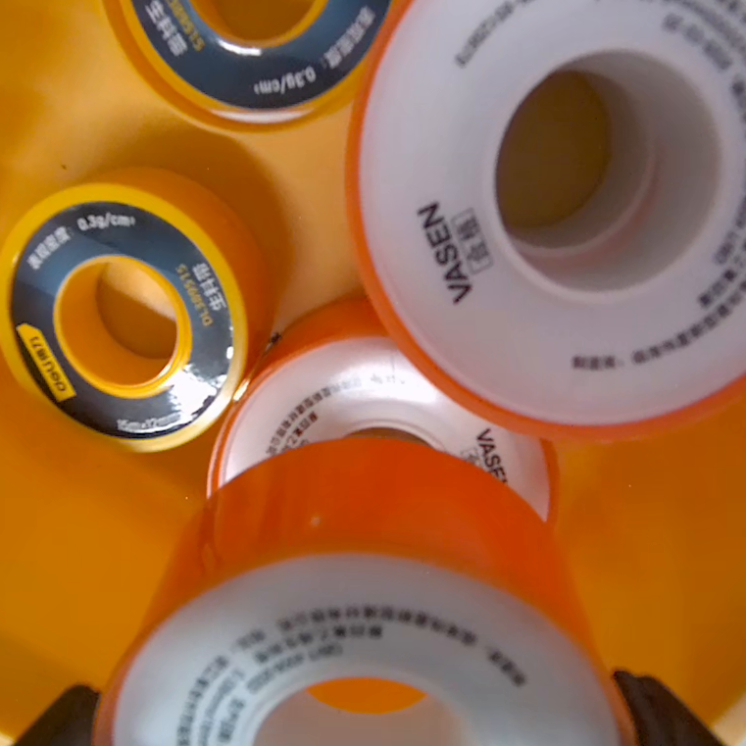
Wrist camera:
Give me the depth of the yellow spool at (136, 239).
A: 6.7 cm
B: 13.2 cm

B

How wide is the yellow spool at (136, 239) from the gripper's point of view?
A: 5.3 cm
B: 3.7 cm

A

